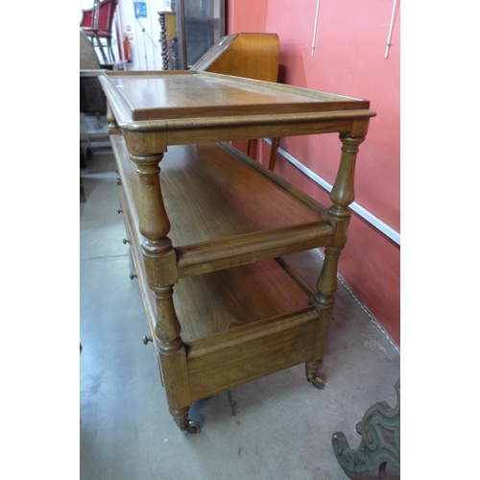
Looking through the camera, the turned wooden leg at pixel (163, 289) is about 126.4 cm away.
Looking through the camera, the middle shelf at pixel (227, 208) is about 166.8 cm away.
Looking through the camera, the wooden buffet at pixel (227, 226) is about 156.1 cm away.
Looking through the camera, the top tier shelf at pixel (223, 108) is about 115.3 cm away.
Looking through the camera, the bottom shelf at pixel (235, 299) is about 163.3 cm away.
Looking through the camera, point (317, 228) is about 140.5 cm away.
